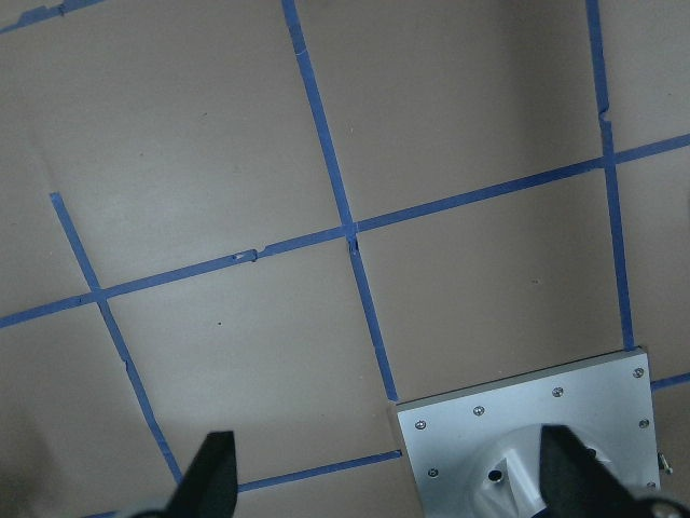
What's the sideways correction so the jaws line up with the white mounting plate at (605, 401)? Right 9.7 in.
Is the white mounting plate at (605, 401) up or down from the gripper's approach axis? Down.
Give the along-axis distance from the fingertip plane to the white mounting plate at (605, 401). 13.1 in.
